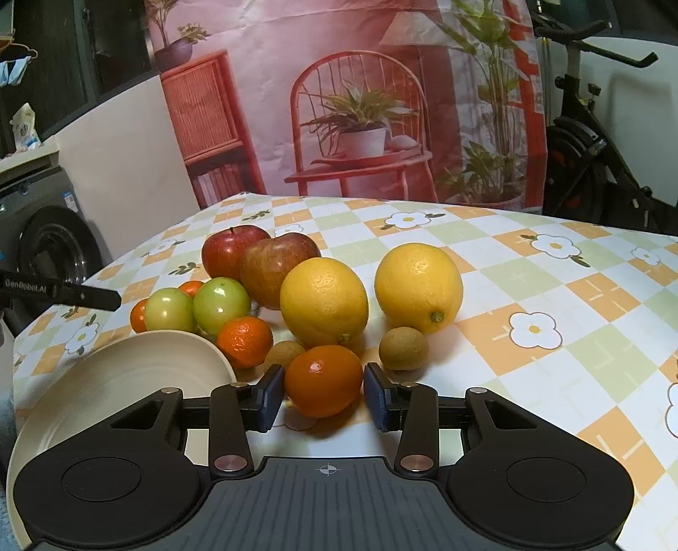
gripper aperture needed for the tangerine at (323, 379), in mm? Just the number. 40
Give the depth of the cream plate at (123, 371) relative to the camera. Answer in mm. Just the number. 211
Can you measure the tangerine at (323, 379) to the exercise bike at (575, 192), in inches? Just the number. 50.1
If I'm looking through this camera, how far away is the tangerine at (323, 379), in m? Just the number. 0.147
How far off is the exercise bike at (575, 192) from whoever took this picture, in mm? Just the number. 871
